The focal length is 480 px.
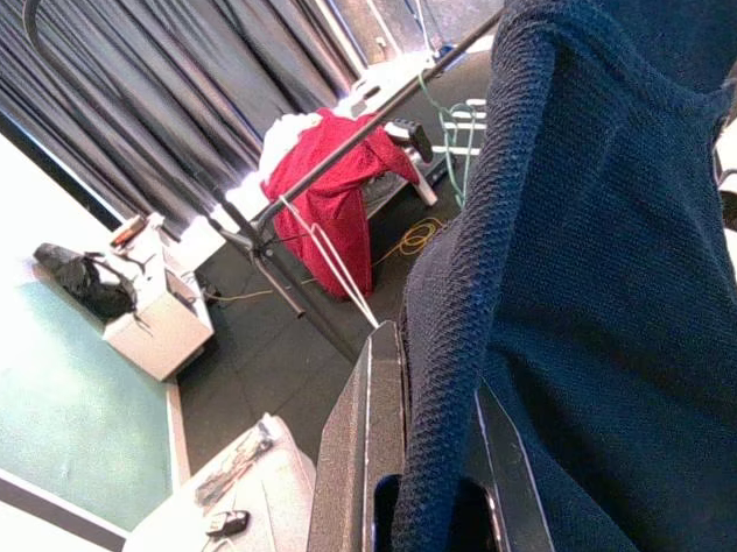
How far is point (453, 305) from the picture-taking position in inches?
2.37

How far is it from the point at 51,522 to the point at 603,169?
150.9cm

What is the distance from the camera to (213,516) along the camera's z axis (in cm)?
107.7

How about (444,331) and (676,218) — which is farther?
(676,218)

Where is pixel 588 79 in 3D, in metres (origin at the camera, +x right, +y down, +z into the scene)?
(0.032, -0.029, 0.068)

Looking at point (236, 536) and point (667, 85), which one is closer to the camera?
point (667, 85)

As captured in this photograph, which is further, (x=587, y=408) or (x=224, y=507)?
(x=224, y=507)

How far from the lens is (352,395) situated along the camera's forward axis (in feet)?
0.250

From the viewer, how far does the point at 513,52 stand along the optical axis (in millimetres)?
64

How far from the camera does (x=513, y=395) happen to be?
0.094m

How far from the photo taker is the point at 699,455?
0.101 metres

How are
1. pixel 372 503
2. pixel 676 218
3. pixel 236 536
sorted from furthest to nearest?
pixel 236 536 → pixel 676 218 → pixel 372 503

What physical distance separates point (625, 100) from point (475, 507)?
0.064 m

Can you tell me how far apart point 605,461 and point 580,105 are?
72mm

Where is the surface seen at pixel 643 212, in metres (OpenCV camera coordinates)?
(0.049, -0.011, 0.083)

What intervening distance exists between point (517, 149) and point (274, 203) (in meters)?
0.809

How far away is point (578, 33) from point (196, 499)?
1.325 m

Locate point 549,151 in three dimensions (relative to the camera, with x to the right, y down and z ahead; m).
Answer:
(0.029, -0.020, 0.074)

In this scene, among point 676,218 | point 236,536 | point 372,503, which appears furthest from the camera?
point 236,536

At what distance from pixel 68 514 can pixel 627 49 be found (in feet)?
5.134

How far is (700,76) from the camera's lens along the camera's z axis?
0.093 m

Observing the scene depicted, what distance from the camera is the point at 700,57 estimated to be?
0.304 ft

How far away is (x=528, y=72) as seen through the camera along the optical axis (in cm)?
6.2
